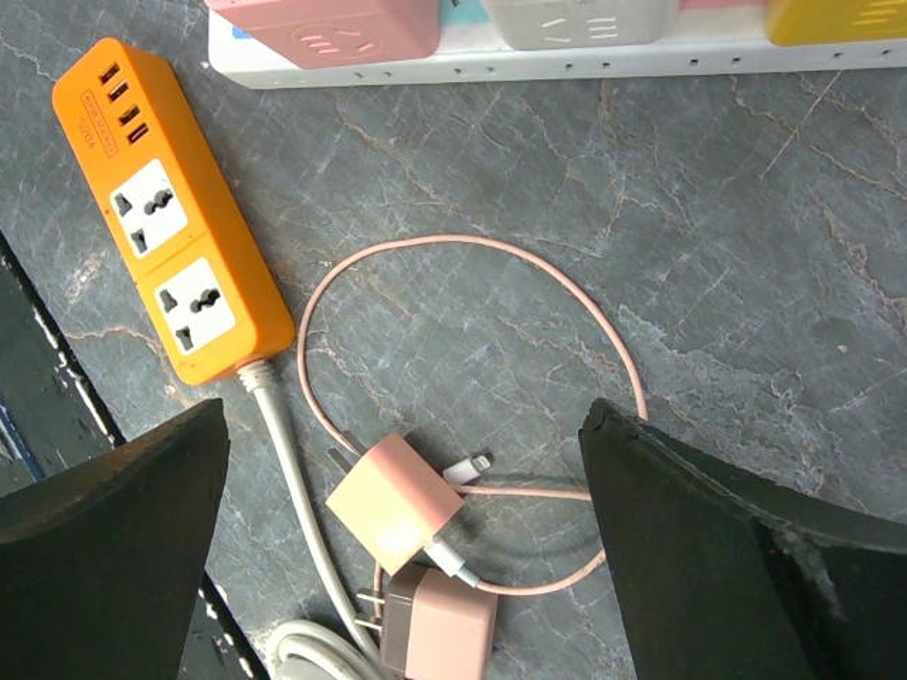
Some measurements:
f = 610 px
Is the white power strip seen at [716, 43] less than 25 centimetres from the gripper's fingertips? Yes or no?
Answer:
Yes.
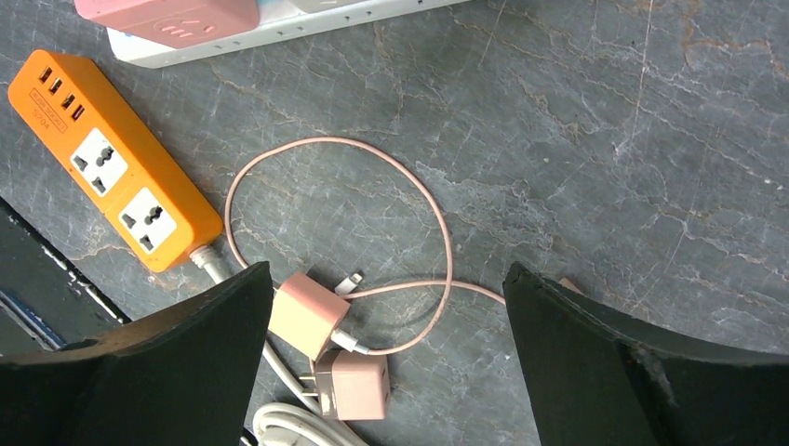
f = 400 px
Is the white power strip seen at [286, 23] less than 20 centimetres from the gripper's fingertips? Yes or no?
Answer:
Yes.
